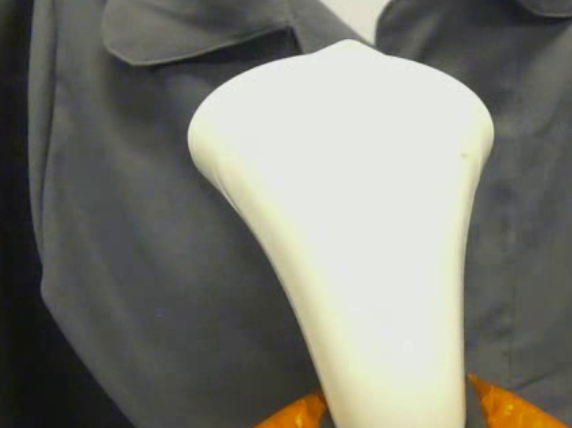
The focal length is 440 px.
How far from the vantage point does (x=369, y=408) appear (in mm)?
104

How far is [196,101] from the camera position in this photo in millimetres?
211

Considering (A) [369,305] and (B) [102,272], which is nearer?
(A) [369,305]

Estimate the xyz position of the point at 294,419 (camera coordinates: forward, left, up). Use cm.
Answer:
(11.7, 0.1, -6.8)

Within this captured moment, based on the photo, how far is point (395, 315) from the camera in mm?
106

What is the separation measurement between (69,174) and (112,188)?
3.1cm

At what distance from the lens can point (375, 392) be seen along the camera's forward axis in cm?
10.4

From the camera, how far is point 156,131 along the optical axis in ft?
0.723

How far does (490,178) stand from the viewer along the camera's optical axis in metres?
0.213

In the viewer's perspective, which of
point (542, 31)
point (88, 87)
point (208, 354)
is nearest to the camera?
point (542, 31)

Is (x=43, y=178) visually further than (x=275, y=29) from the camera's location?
Yes

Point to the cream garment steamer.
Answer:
(350,164)

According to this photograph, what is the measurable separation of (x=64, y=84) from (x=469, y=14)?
22.4 cm

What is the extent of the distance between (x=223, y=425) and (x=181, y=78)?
25.6cm

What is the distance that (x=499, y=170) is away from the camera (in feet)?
0.696

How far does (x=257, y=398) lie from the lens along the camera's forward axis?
0.270m

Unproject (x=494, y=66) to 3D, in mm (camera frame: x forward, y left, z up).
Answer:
(196, -102, 88)

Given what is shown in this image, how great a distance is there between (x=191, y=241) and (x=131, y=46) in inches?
4.73
